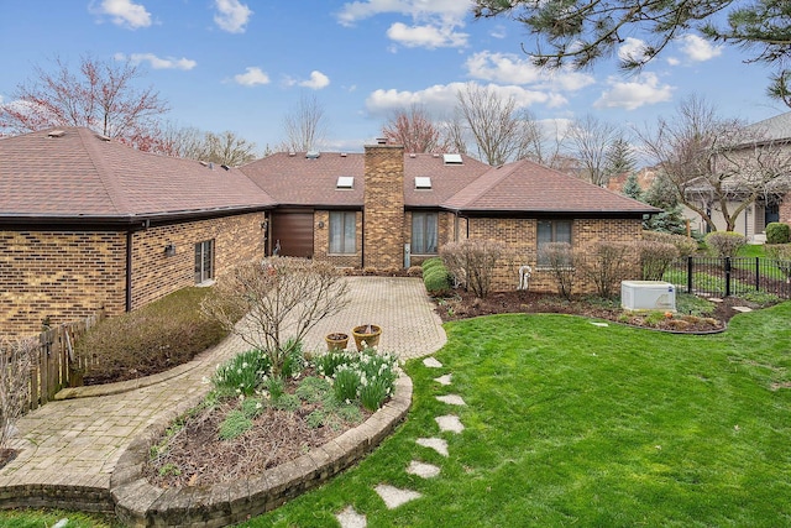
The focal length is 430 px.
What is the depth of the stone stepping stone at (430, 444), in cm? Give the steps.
Endpoints: (416, 439), (449, 454)
Actual size ≈ 39.3 cm
Size in pixels = √((449 - 416)² + (454 - 439)²) = 36 px
Depth = focal length × actual size / size in pixels = 430 × 39.3 / 36 = 469.4 cm
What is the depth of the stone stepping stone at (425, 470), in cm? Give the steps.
Endpoints: (407, 466), (438, 474)
Actual size ≈ 31.5 cm
Size in pixels = √((438 - 407)² + (474 - 466)²) = 32 px
Depth = focal length × actual size / size in pixels = 430 × 31.5 / 32 = 423.3 cm
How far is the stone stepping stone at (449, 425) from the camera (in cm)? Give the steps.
Endpoints: (435, 422), (463, 425)
Actual size ≈ 33.9 cm
Size in pixels = √((463 - 435)² + (425 - 422)²) = 28 px
Depth = focal length × actual size / size in pixels = 430 × 33.9 / 28 = 520.6 cm
